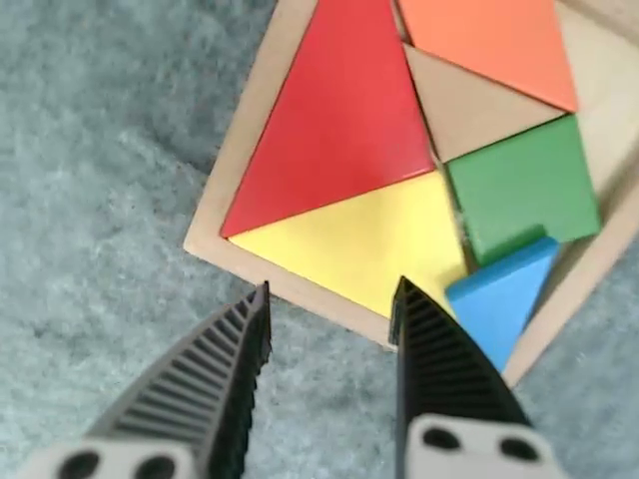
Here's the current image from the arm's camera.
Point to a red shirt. not found
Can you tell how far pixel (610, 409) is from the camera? 15.9 cm
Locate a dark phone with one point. dark phone not visible
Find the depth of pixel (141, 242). 14.6 cm
